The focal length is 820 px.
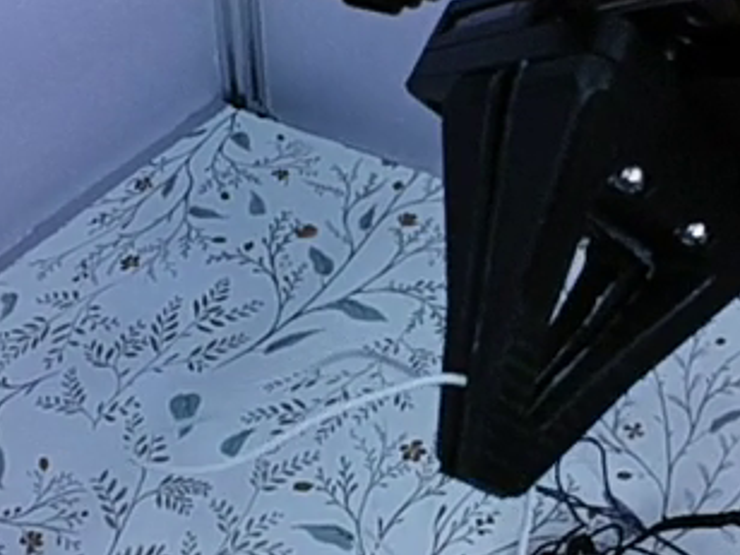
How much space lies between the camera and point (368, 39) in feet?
2.18

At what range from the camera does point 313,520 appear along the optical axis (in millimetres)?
412

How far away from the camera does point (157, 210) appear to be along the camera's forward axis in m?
0.60

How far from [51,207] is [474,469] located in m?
0.56

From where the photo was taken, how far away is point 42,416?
460mm

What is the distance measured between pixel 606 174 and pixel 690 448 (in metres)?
0.35

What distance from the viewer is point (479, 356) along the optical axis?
0.489ft

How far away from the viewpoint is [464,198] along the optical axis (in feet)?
0.52

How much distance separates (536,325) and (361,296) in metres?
0.39

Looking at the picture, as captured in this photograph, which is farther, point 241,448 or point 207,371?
point 207,371

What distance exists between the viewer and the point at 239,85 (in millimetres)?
751

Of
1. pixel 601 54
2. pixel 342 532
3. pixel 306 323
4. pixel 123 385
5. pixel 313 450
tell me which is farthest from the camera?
pixel 306 323

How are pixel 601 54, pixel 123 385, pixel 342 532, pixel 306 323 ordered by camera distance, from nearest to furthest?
pixel 601 54 → pixel 342 532 → pixel 123 385 → pixel 306 323

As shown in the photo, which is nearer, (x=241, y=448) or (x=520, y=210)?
(x=520, y=210)

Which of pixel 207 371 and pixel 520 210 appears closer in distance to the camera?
pixel 520 210

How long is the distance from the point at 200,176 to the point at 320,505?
0.31 m

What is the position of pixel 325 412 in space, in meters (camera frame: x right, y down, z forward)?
(-0.026, 0.076, 0.462)

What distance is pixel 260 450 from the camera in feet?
1.46

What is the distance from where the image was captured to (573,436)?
0.508 feet

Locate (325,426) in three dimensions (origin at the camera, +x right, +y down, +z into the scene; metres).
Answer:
(-0.025, 0.084, 0.457)

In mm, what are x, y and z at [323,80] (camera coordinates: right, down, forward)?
(-43, -175, 717)

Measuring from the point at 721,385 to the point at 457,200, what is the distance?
37.6 centimetres

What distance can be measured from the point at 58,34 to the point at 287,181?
20.9 centimetres
